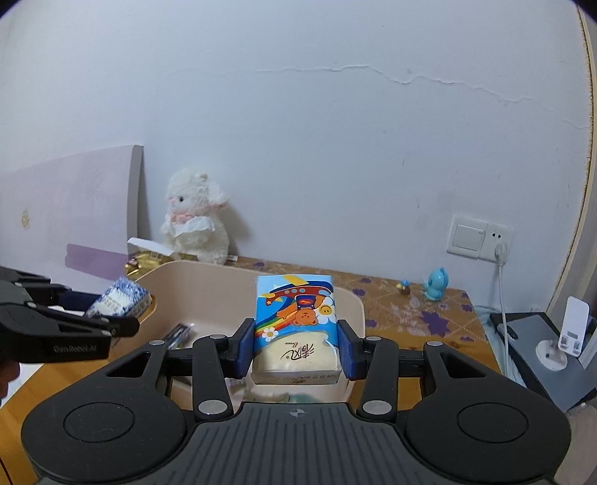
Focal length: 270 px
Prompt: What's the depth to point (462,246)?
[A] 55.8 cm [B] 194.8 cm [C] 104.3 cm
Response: [A] 55.8 cm

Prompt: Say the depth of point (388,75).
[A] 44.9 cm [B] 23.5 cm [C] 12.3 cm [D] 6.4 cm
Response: [A] 44.9 cm

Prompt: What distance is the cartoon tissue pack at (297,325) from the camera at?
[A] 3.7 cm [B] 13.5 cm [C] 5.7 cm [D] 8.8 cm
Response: [B] 13.5 cm

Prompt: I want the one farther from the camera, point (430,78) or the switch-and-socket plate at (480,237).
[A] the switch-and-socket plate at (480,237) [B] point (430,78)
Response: [A] the switch-and-socket plate at (480,237)

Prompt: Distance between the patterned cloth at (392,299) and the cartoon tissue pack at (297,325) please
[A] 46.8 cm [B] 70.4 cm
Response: [A] 46.8 cm

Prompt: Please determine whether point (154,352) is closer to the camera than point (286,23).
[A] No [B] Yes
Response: [B] Yes

